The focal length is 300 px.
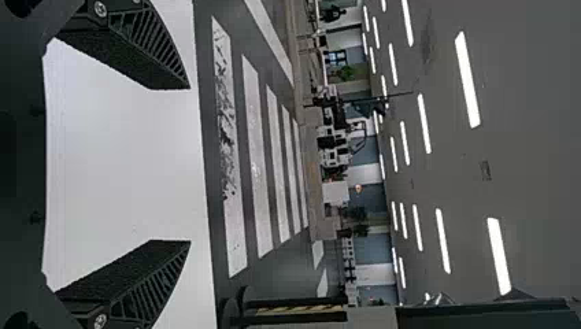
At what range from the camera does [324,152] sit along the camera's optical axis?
30.086 ft

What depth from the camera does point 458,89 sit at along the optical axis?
14.079ft

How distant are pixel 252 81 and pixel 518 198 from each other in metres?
3.177

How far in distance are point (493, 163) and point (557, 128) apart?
1.133 m

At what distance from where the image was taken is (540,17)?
96.69 inches

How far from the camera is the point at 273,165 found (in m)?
4.087

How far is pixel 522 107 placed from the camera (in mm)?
2788

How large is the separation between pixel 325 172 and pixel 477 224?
6.058 metres

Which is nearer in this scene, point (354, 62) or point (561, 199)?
point (561, 199)

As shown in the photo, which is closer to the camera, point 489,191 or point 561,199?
point 561,199

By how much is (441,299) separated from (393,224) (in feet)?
38.101

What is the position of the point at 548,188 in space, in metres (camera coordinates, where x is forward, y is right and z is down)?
(2.558, 2.200, 0.219)

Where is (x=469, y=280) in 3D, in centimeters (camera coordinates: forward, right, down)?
(468.9, 276.6, 186.3)

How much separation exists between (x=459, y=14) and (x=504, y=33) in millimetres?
1245

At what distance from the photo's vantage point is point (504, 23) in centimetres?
294.6

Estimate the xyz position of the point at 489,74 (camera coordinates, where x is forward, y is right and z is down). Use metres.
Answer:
(3.335, 2.200, -1.001)

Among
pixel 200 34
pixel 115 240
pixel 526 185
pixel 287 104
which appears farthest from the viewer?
pixel 287 104

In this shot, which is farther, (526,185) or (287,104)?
(287,104)

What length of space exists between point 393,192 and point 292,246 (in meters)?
8.132

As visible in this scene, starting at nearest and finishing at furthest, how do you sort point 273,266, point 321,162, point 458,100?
1. point 273,266
2. point 458,100
3. point 321,162

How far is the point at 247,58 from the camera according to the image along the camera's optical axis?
11.497ft

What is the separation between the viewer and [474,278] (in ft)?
14.523

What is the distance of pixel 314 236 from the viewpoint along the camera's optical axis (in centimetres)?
653.3
